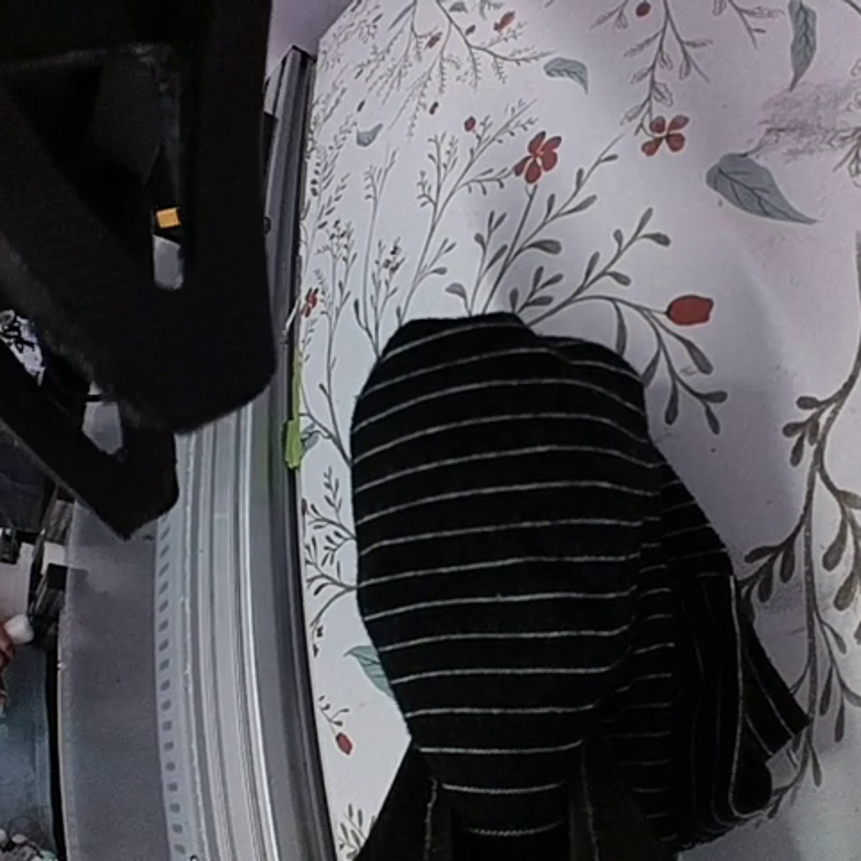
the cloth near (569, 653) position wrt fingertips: 1 cm to the right / 3 cm up / 1 cm back
